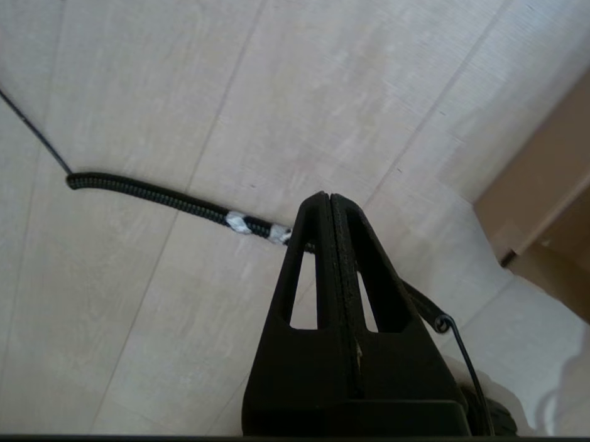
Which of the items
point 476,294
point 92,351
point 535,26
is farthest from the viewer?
point 92,351

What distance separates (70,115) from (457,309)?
54.3 cm

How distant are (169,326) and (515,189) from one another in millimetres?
511

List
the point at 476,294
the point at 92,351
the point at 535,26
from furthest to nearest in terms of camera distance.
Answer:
the point at 92,351
the point at 476,294
the point at 535,26

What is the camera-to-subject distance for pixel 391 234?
1.631 ft

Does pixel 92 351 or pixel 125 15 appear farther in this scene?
pixel 92 351

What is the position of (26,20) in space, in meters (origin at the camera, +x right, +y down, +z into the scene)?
(-0.301, -0.225, 0.453)

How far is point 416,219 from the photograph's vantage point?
48.2 cm

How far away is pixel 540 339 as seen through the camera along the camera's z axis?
0.52 m

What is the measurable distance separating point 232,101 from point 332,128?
0.11 m

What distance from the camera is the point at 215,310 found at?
1.957 feet

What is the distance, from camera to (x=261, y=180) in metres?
0.49

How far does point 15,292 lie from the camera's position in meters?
0.67

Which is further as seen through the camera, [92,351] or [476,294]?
[92,351]

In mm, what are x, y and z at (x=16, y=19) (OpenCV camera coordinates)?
(-314, -227, 456)

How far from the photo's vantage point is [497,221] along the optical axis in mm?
388

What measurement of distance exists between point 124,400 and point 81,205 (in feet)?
1.33

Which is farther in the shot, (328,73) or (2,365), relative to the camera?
(2,365)

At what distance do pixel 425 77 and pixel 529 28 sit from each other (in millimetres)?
96

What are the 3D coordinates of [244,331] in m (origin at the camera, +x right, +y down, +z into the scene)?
(-0.077, 0.164, 0.605)

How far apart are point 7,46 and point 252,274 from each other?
399 mm

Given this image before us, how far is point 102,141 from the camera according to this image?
50.5cm

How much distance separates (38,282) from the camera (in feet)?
2.11
